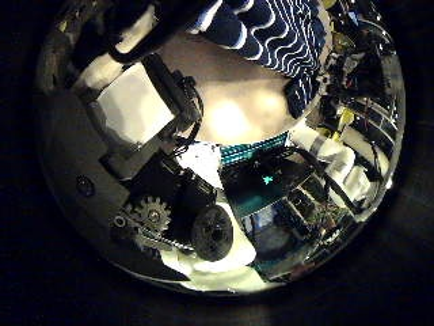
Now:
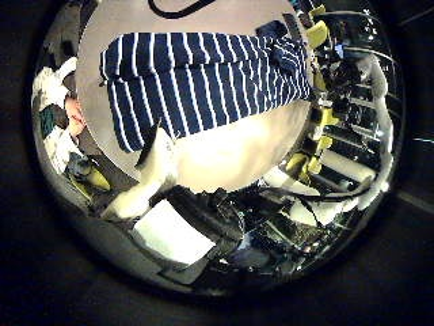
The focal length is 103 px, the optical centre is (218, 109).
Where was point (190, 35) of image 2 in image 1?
out of view
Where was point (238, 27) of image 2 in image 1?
out of view
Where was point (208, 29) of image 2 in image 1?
out of view
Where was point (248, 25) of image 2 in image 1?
out of view
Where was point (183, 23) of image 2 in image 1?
out of view
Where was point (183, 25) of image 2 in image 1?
out of view
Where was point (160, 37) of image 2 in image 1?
out of view
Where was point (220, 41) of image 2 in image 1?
out of view
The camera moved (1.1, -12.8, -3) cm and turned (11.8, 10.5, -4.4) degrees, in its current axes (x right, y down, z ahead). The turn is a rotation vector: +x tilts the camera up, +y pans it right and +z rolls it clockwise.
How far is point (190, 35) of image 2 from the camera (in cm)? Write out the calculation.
Same point in image 1: out of view, so can't triangulate
Estimated depth ~ 15.5 cm
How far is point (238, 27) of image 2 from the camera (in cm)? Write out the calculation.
Same point in image 1: out of view, so can't triangulate
Estimated depth ~ 20.2 cm
